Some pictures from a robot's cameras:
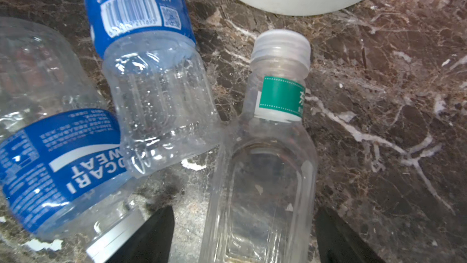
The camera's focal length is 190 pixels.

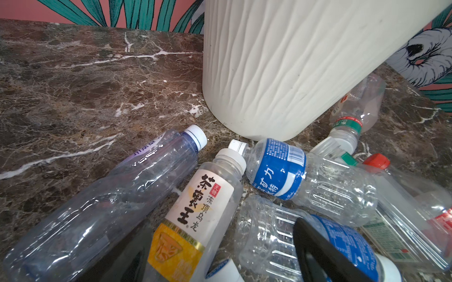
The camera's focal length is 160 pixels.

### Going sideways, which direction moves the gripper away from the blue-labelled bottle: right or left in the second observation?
left

